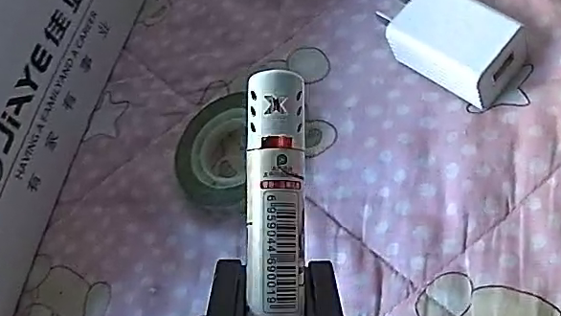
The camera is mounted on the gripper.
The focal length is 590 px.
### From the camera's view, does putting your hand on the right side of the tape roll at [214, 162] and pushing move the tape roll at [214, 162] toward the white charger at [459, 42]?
no

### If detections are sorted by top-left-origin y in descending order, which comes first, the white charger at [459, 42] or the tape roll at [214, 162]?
the tape roll

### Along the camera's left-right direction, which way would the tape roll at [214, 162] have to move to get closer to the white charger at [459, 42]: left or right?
right

